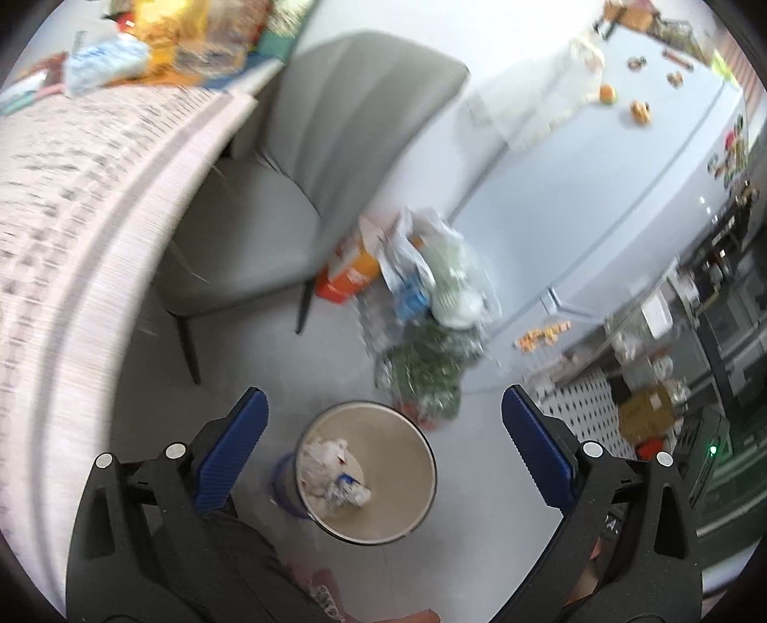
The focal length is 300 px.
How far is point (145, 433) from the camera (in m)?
0.558
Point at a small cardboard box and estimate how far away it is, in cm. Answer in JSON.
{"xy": [353, 267], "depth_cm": 96.8}
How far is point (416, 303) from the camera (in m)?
0.846
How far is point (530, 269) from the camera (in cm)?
75.0
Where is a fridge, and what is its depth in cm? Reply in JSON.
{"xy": [576, 221], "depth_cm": 61.6}
